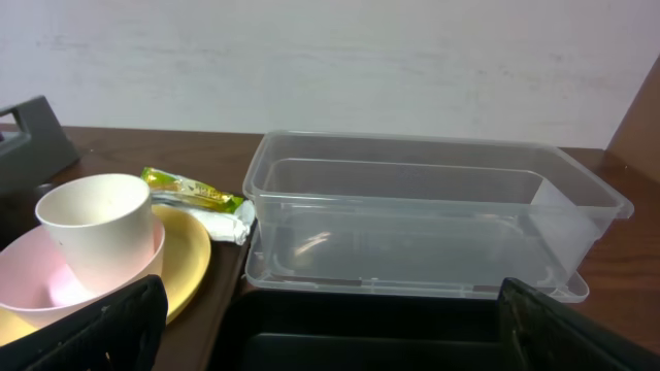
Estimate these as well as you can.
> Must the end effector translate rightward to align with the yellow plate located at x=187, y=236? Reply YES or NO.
NO
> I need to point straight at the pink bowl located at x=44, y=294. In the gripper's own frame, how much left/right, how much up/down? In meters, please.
It's 0.234 meters left and 0.126 meters down in the gripper's frame.
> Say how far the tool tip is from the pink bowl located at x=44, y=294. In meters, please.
The gap is 0.299 meters.
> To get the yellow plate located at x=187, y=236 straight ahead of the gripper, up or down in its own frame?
The gripper should go down.
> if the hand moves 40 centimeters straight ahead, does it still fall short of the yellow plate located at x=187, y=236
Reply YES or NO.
NO
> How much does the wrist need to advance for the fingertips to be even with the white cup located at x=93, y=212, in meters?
The white cup located at x=93, y=212 is 0.170 meters ahead.
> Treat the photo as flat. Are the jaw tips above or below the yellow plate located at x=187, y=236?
The jaw tips appear below the yellow plate located at x=187, y=236 in the photo.
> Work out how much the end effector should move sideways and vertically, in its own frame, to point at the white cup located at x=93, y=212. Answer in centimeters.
Go 19.7 centimeters left and 6.6 centimeters down.
